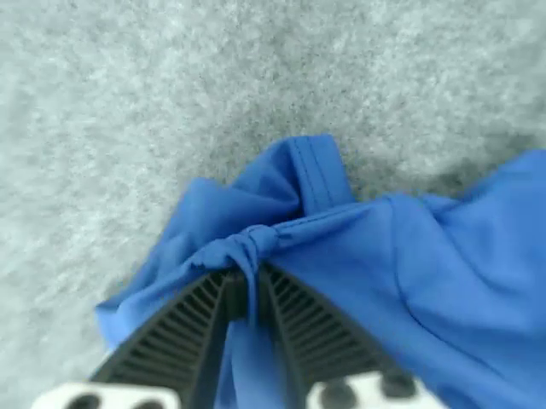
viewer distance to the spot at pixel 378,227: 150mm
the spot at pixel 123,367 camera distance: 84mm
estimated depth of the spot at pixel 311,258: 149mm
